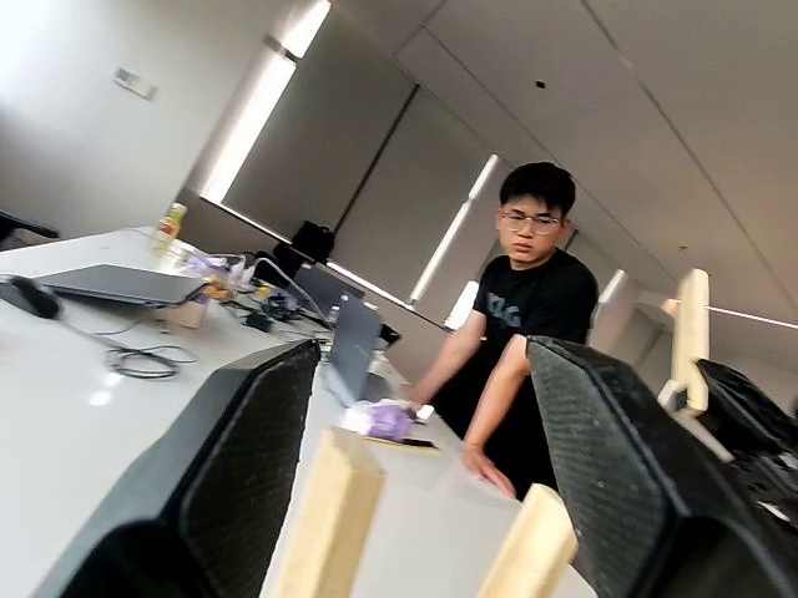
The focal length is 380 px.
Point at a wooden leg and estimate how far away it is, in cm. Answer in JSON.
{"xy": [344, 485], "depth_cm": 14.2}
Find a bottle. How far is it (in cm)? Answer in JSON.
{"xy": [167, 229], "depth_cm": 131.7}
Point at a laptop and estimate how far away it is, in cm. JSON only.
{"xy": [358, 324], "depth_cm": 105.6}
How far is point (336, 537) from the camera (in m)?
0.14
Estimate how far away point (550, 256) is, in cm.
106.9
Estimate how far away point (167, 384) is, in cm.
59.3
